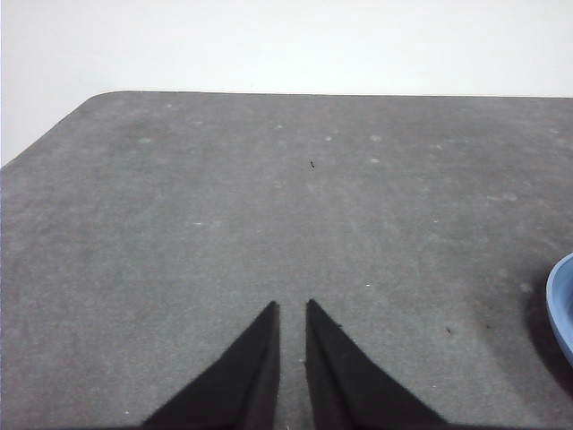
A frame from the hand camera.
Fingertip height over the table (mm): 121
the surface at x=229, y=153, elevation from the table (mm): 0
